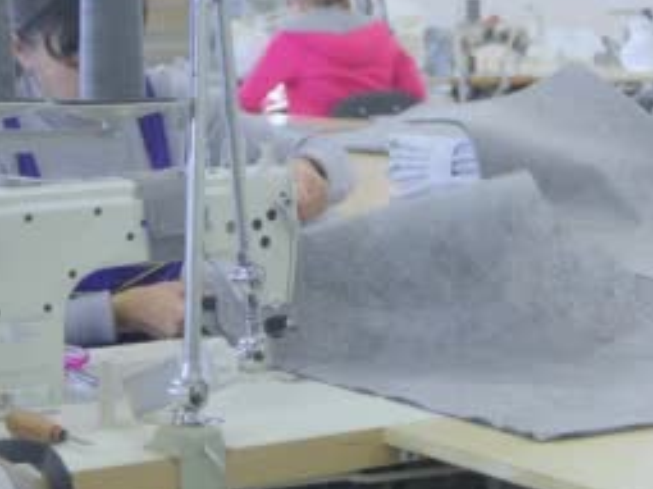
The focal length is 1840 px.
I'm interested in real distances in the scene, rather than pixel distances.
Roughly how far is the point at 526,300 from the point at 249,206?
0.34 m

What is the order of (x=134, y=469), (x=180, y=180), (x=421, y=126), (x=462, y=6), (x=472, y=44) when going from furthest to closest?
(x=462, y=6) > (x=472, y=44) > (x=421, y=126) > (x=180, y=180) > (x=134, y=469)

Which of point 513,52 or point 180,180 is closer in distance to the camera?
point 180,180

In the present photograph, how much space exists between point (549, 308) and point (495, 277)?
0.07 metres

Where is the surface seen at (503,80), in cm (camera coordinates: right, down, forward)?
(66, -62, 703)

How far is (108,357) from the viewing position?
2018 millimetres

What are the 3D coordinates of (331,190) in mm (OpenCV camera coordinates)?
(7, -79, 2707)

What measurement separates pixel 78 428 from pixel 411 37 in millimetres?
5787

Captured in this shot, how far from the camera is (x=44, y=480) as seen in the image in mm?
1490

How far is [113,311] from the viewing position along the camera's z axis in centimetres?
218

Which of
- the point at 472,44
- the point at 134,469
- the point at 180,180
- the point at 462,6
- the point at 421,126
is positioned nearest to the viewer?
the point at 134,469

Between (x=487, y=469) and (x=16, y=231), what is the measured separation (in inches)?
19.9

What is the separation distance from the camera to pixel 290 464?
165cm

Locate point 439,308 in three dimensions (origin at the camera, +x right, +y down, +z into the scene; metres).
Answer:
(0.12, 0.07, 2.01)

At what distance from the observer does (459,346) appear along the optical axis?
1.96 meters

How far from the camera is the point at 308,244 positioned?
6.67ft

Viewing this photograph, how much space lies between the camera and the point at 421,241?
2.03 metres

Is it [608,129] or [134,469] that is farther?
[608,129]

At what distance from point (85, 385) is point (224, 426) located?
0.79 ft

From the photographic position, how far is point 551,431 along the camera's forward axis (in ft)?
5.40

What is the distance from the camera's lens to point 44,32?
2.25 m

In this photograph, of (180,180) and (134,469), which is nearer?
(134,469)

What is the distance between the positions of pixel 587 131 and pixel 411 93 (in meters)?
3.07
